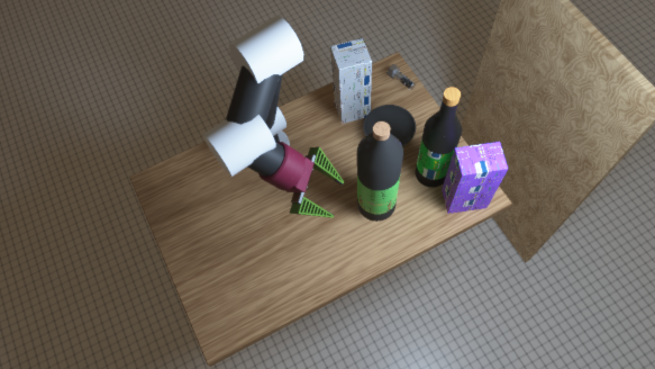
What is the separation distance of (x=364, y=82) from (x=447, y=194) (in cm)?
31.0

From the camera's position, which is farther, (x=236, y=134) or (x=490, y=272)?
(x=490, y=272)

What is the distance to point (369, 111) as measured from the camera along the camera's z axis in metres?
1.290

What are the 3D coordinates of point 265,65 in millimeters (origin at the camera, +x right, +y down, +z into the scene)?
(-92, -176, 790)

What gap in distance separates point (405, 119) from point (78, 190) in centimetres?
161.8

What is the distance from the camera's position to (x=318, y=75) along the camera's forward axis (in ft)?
8.107

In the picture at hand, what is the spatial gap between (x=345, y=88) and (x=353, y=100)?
5.6 cm

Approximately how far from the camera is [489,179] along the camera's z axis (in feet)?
3.429

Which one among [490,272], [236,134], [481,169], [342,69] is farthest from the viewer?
[490,272]

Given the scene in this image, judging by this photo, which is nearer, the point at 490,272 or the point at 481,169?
the point at 481,169

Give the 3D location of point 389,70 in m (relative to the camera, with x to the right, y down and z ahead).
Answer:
(0.156, -0.287, 1.336)

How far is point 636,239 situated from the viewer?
202.1 cm

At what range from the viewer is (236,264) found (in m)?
1.151

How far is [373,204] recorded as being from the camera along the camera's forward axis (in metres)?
1.100

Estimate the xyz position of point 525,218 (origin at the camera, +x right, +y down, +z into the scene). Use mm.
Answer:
(706, 123, 1854)

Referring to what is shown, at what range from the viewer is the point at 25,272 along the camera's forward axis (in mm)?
2105

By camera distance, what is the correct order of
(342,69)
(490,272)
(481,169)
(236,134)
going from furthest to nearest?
(490,272) > (342,69) > (481,169) > (236,134)

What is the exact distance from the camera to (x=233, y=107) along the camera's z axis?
2.663 feet

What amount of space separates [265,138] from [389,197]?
36.2 cm

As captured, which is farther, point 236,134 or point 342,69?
point 342,69

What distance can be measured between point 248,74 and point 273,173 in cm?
16.3

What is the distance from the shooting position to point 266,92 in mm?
809

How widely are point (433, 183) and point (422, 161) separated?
0.273 feet
